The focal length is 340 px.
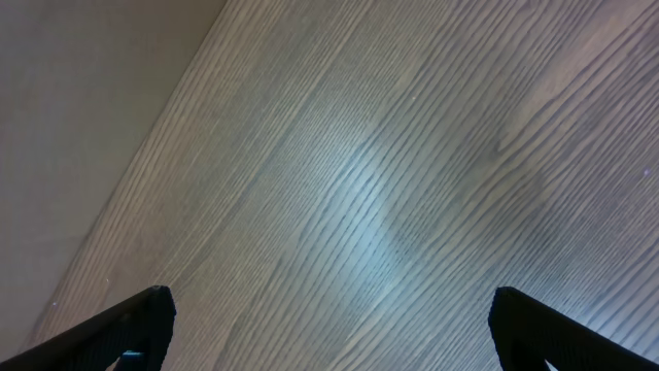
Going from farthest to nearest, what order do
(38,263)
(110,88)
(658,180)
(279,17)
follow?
(38,263) → (279,17) → (110,88) → (658,180)

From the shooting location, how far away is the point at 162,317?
0.296 feet

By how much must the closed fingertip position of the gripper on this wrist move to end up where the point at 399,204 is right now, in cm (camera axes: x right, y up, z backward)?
(8.1, 1.2, -27.7)

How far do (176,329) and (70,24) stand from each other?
0.370 meters

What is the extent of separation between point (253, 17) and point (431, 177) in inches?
11.55

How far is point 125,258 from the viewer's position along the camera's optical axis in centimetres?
46.5

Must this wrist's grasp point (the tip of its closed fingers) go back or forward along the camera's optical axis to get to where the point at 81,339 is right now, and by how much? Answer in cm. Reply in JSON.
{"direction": "back", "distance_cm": 3.1}

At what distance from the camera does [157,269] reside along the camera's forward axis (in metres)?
0.452

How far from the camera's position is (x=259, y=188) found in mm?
414

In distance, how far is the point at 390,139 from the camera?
37.4cm

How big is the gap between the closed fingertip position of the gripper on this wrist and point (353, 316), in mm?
314

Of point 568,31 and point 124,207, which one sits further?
point 124,207

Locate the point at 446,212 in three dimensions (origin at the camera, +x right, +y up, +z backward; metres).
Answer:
(0.129, -0.031, -0.359)

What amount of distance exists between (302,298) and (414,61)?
30.2cm

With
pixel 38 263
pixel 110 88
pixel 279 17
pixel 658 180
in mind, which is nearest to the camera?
pixel 658 180

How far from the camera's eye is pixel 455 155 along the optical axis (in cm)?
35.7

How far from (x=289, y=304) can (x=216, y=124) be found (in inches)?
9.60

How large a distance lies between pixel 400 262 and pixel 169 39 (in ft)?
1.228

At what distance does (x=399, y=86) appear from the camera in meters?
0.372

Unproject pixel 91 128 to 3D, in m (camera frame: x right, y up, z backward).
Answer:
(-0.271, 0.064, -0.382)

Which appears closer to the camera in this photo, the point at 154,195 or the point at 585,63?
the point at 585,63

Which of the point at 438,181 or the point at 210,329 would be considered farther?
the point at 210,329

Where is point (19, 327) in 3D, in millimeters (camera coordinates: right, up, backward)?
(-446, -207, -481)

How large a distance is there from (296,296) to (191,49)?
33.9 centimetres

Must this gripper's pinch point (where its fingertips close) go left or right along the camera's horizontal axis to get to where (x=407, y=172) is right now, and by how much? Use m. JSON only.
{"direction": "right", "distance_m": 0.089}

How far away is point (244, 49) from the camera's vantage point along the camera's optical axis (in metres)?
0.419

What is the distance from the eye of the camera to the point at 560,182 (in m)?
0.331
